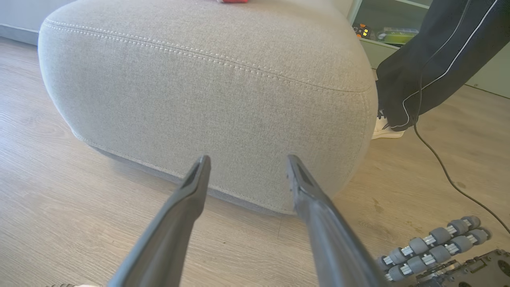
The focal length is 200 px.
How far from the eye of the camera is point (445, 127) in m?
0.920

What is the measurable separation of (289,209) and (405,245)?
34.8 cm

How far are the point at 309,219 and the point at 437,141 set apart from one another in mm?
1074

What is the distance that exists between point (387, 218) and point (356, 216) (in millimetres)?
89

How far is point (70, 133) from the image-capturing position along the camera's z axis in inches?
21.79

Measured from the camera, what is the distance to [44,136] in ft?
1.719

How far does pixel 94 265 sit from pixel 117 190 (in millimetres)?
159

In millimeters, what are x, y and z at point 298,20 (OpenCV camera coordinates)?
(71, -188, 310)

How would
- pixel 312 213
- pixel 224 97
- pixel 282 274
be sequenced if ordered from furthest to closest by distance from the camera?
pixel 282 274, pixel 224 97, pixel 312 213

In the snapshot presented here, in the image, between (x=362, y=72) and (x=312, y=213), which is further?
(x=362, y=72)

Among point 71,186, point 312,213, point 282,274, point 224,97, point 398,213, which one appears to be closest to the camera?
point 312,213

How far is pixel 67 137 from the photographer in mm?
539

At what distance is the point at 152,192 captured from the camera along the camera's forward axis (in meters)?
0.460

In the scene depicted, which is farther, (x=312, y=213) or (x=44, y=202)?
(x=44, y=202)

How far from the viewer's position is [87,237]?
366 millimetres

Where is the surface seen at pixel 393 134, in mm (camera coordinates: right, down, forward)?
(557, -16, 764)

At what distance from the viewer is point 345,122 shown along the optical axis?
0.233 metres

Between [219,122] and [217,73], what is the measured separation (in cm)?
6.2

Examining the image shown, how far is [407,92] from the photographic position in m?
0.631

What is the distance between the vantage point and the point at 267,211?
368 millimetres

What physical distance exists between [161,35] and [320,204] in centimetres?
27.5

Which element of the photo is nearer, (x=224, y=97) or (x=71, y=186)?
(x=224, y=97)

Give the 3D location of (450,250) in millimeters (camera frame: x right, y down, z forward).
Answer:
(271, 156, 250)
